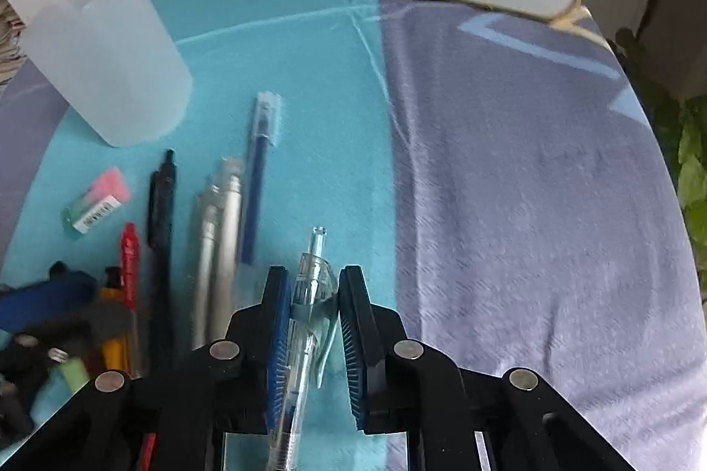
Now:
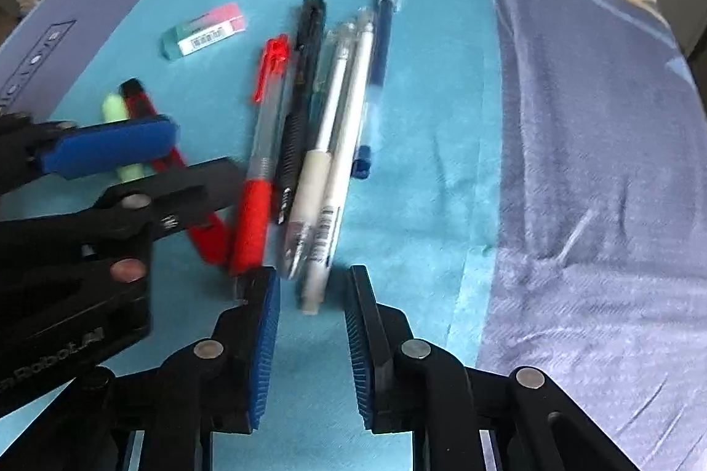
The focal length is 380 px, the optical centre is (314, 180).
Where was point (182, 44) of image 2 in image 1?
[77, 226]
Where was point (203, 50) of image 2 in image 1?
[99, 226]
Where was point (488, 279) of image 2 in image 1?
[383, 458]
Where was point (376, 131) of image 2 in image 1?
hidden
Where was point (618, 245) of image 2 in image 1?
hidden
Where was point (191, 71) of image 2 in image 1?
[92, 253]
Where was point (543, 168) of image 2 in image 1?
[445, 324]
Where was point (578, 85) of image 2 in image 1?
[492, 191]
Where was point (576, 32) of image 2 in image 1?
[490, 108]
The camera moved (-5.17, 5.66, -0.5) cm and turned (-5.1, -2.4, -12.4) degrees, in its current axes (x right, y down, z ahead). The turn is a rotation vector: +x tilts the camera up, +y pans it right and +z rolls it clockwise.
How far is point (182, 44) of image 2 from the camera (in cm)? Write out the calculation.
Same point in image 1: (77, 226)
Lens distortion: too large to triangulate
Depth ~ 19.1 cm
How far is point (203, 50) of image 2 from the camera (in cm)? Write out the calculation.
Same point in image 1: (99, 226)
Lens distortion: too large to triangulate
Depth ~ 19.8 cm
